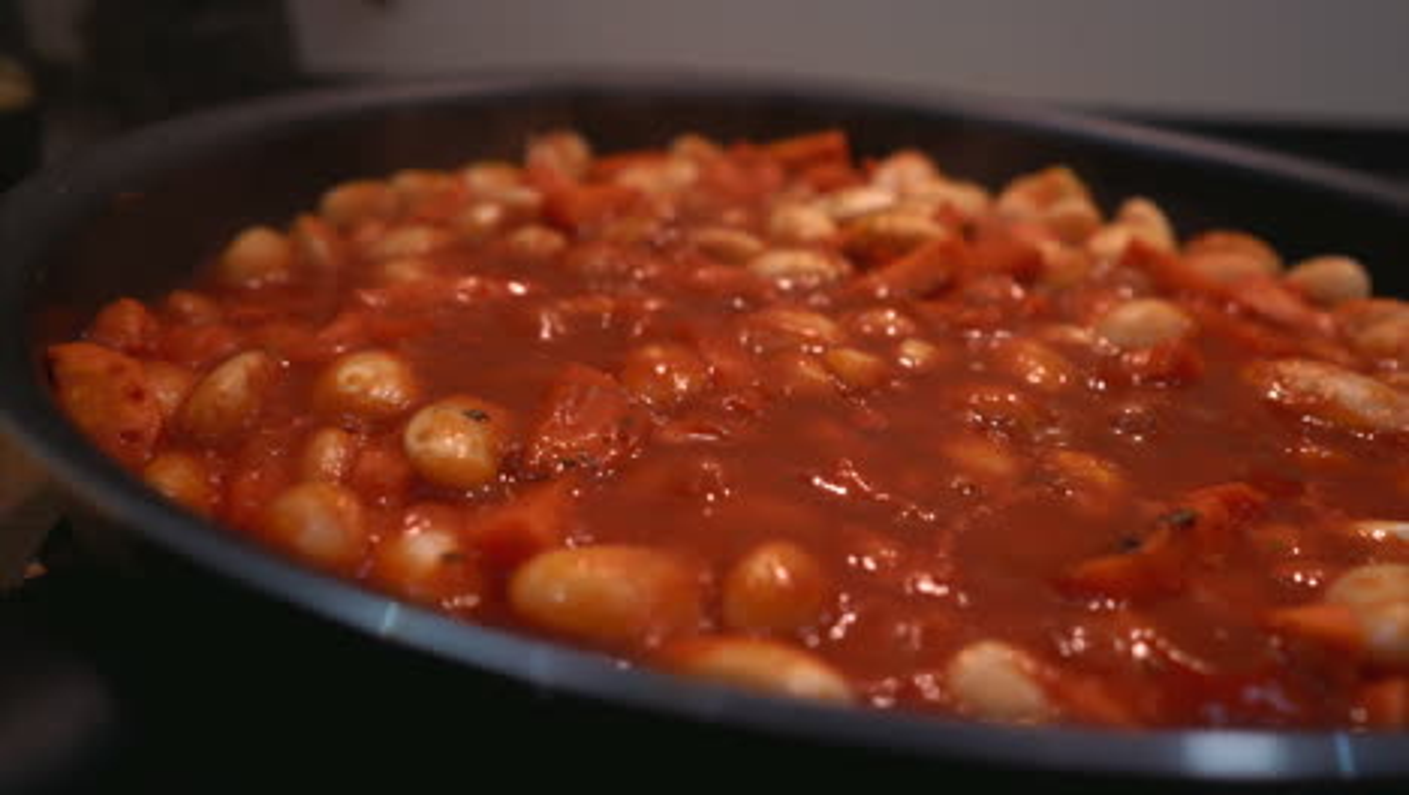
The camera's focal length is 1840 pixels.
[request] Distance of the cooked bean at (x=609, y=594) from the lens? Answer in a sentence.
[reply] That's 18.4 cm.
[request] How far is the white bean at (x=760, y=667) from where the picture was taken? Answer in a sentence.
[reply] I'd estimate 17.2 cm.
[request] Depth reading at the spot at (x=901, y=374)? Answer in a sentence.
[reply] I'd estimate 24.4 cm.
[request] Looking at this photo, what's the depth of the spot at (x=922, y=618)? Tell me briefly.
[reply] 19.2 cm or so.
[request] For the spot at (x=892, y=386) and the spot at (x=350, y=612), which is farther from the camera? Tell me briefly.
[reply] the spot at (x=892, y=386)
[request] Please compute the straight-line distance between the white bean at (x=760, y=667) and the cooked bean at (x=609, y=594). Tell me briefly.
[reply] Just about 2.0 cm.
